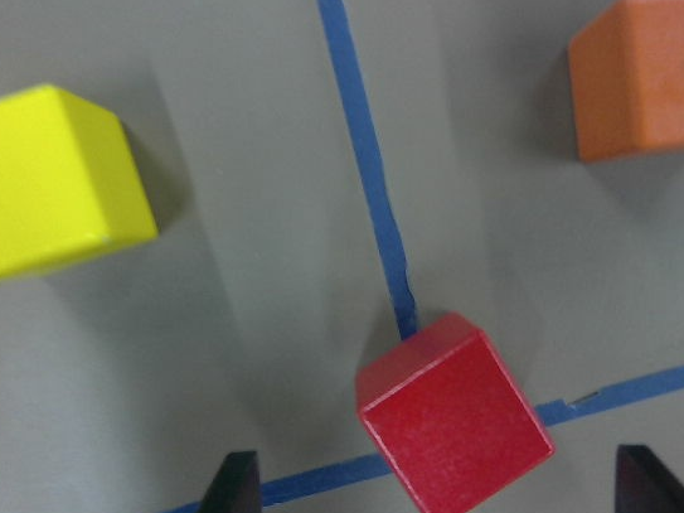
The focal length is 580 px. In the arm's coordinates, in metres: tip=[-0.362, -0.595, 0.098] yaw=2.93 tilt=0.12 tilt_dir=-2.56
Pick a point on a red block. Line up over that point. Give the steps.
Red block: at (455, 429)
Spot straight below the gripper: (412, 410)
Gap right in the picture ≈ 0.016 m
Gap up in the picture ≈ -0.008 m
Picture right, in the arm's axes = (cos(yaw), sin(yaw)) = (cos(2.93), sin(2.93)) = (-0.978, 0.210)
Picture up, in the arm's axes = (-sin(yaw), cos(yaw)) = (-0.210, -0.978)
Move = gap right × picture right + gap up × picture up = 0.016 × (-0.978, 0.210) + (-0.008) × (-0.210, -0.978) = (-0.014, 0.011) m
Goal = tip + move = (-0.362, -0.595) + (-0.014, 0.011) = (-0.376, -0.584) m
Length of the move = √((-0.014)² + 0.011²) = 0.018 m
Already lined up (within 0.02 m)? 0.018 < 0.02, so yes
